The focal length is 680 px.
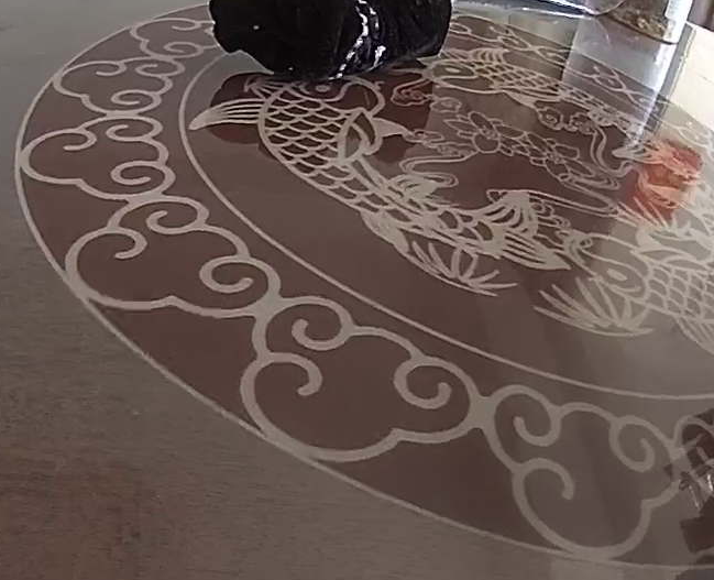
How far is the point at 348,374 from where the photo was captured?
6.15 inches

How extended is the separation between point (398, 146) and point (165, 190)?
87 mm

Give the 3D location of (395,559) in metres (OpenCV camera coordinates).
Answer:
(0.009, 0.051, 0.125)

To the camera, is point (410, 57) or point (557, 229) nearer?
point (557, 229)

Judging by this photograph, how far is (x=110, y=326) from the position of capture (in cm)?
15.2

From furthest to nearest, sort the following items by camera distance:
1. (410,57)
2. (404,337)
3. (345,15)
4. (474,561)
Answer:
(410,57)
(345,15)
(404,337)
(474,561)

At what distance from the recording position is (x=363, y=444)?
5.62 inches

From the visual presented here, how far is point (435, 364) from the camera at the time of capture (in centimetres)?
16.5

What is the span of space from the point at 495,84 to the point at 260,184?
6.13 inches

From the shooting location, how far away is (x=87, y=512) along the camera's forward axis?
0.117 meters

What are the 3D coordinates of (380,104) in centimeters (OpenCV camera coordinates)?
(1.2, -7.4, 26.4)

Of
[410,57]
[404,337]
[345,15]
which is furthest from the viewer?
[410,57]

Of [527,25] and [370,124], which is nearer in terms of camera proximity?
[370,124]

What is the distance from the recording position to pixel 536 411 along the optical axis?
0.162 meters

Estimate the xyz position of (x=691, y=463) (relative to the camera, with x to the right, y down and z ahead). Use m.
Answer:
(0.092, 0.040, 0.163)

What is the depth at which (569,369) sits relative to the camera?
17.6 cm

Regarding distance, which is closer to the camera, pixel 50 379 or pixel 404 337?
pixel 50 379

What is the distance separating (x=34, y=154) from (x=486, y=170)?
6.10 inches

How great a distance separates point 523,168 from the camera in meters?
0.251

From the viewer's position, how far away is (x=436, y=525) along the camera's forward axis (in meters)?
0.132

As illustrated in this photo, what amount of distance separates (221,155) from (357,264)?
6.3 centimetres

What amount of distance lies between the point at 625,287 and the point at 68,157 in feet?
0.597

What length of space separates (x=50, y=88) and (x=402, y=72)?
14.9 cm
